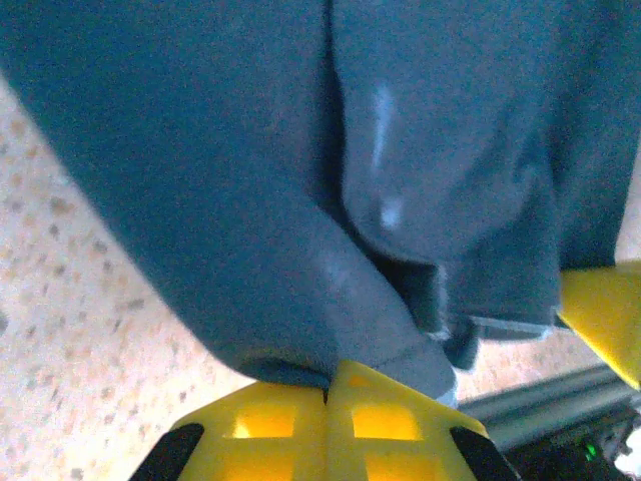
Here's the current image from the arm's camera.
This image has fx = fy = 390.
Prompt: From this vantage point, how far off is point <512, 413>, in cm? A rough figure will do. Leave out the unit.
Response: 23

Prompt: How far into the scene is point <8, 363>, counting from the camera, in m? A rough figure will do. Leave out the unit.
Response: 0.09

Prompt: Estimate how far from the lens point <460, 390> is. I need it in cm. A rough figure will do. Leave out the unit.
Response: 19

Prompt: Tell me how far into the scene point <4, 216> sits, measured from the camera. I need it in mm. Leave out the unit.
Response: 82

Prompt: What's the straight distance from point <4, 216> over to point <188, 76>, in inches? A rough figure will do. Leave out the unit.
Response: 2

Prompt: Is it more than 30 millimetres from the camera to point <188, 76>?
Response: Yes.

